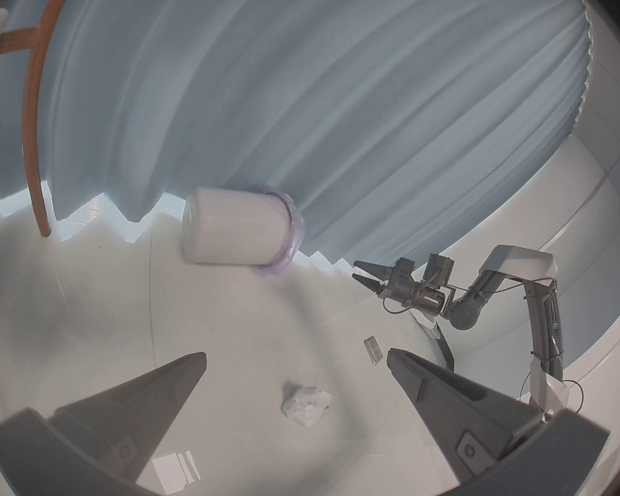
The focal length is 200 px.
Operator: Which is further into the scene, the point at (280, 319) or the point at (231, 343)?
Robot: The point at (280, 319).
Operator: i need the depth for the point at (211, 332)
Robot: 40.0 cm.
Operator: distance camera the point at (223, 239)
Robot: 41.4 cm.
